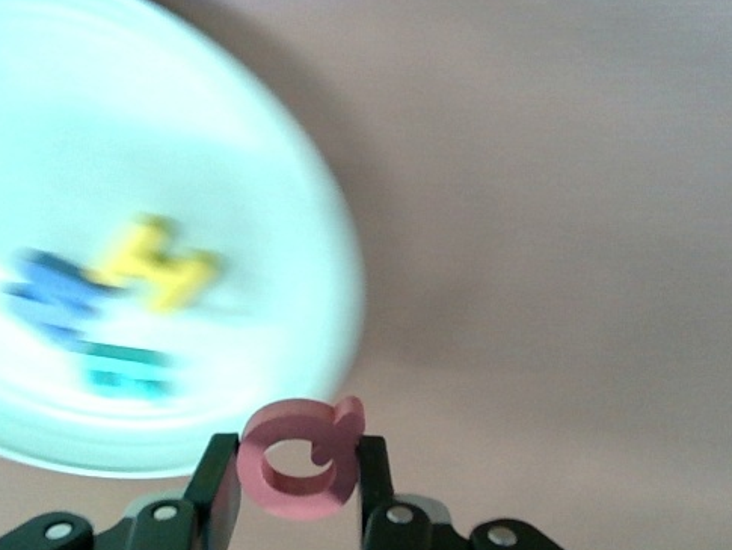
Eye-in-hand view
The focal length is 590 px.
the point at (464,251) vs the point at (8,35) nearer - the point at (8,35)
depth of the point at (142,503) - 12.4 cm
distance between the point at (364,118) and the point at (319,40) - 2.6 cm
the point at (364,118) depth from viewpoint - 17.7 cm
